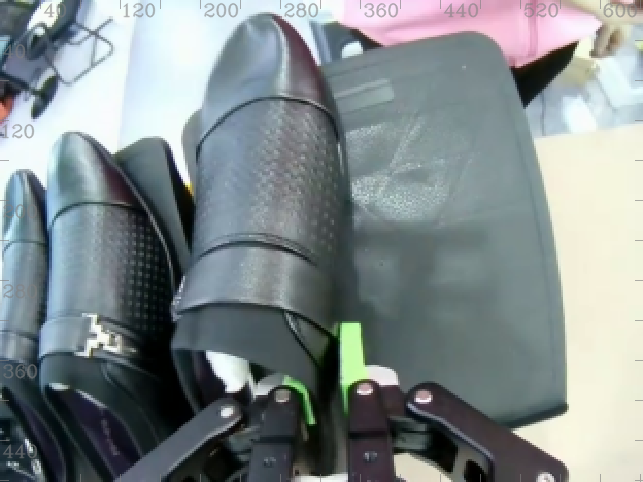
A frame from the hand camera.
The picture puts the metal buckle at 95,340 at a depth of sixteen centimetres.
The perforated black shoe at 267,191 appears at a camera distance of fourteen centimetres.
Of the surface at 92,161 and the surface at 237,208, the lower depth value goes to the surface at 237,208.
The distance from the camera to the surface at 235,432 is nine centimetres.
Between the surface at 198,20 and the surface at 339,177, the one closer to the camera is the surface at 339,177.
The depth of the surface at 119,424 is twenty-one centimetres.
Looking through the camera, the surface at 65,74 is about one hundred ninety-one centimetres away.
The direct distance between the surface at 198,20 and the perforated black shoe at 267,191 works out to two hundred one centimetres.
